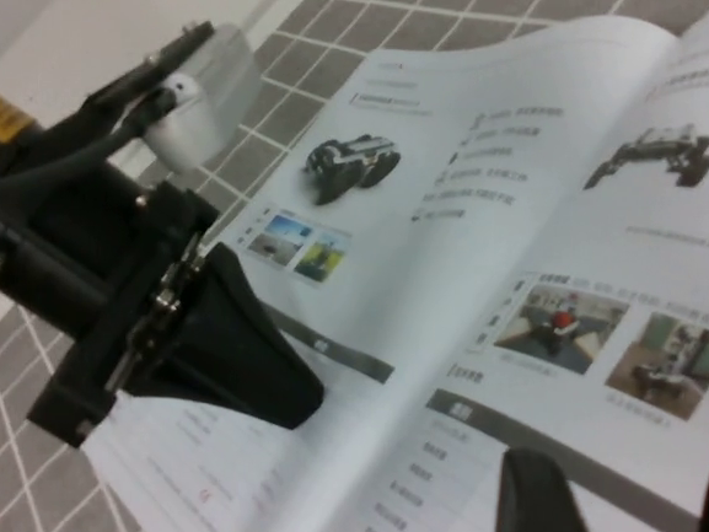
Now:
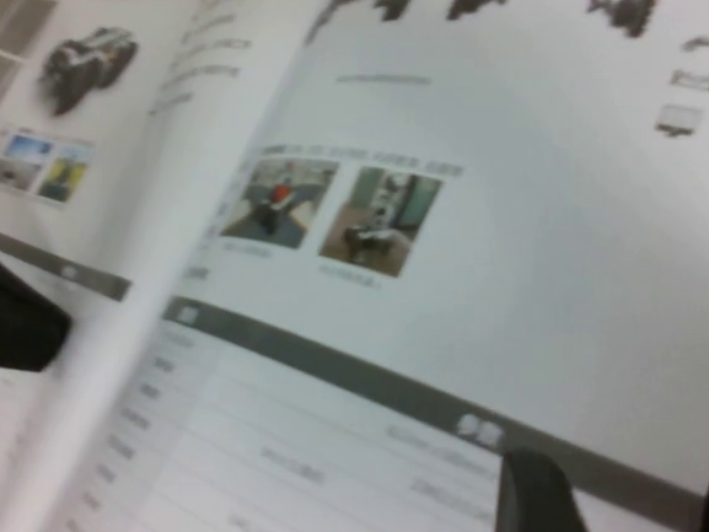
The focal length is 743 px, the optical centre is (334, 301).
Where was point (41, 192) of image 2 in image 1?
[298, 269]
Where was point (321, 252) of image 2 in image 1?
[608, 382]
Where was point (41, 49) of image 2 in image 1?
[306, 143]
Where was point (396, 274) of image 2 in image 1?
[687, 418]
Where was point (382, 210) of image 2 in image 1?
[674, 356]
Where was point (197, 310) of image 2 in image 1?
[470, 408]
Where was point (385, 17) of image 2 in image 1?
[679, 183]
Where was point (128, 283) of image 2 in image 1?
[389, 368]
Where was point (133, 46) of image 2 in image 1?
[396, 156]
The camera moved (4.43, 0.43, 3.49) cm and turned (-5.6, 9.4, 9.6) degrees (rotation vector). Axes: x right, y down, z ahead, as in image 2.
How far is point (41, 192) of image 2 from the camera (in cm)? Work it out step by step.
Same point in image 1: (298, 269)
Lens distortion: small
With the camera's turn undone = (298, 269) rotated by (5.6, -9.4, -9.6) degrees = (162, 211)
Parallax in x = 162 - 41 = 121 px
Pixels from centre = 162 - 334 = -172 px
Depth = (focal length * move right - pixels from centre * move ahead) / parallax = (743 * 4.43 - (-172) * 3.49) / 121 = (3291.49 - (-600.28)) / 121 = 3891.77 / 121 = 32.2 cm
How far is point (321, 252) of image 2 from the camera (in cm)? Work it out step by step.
Same point in image 1: (608, 382)
Lens distortion: small
With the camera's turn undone = (608, 382) rotated by (5.6, -9.4, -9.6) degrees = (479, 273)
Parallax in x = 479 - 321 = 158 px
Pixels from centre = 479 - 334 = 145 px
Depth = (focal length * move right - pixels from centre * move ahead) / parallax = (743 * 4.43 - 145 * 3.49) / 158 = (3291.49 - 506.05) / 158 = 2785.44 / 158 = 17.6 cm
